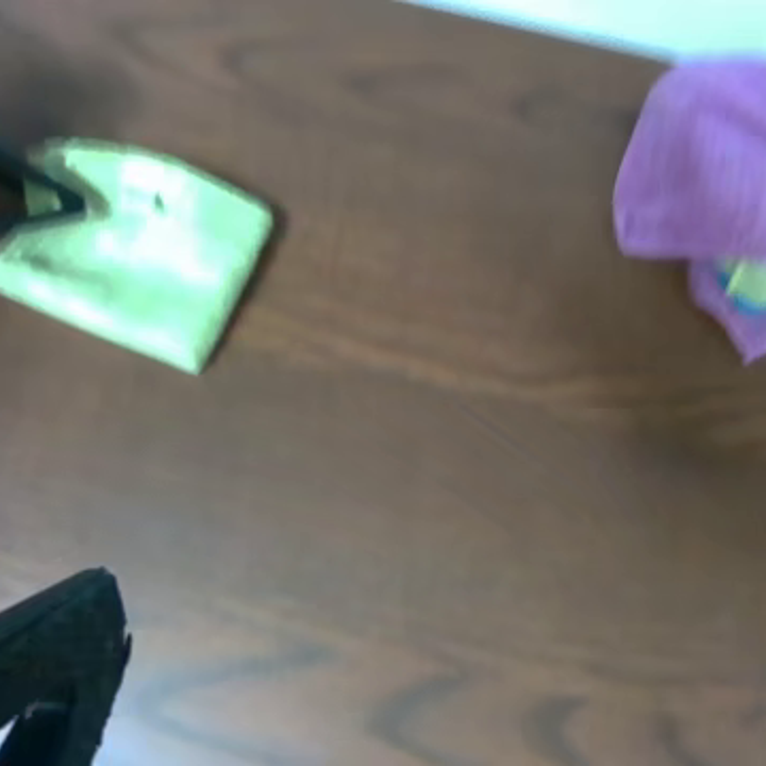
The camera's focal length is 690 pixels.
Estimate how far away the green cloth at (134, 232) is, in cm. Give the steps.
Physical size ≈ 12.7 cm
Opposite edges: (92, 331), (166, 159)
Apparent size = sqrt((166 - 92)^2 + (331 - 159)^2) = 187 px
Distance from the camera = focal length * physical size / apparent size = 690 * 12.7 / 187 = 46.9 cm
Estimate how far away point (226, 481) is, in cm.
44.1
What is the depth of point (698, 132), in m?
0.499
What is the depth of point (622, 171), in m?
0.549
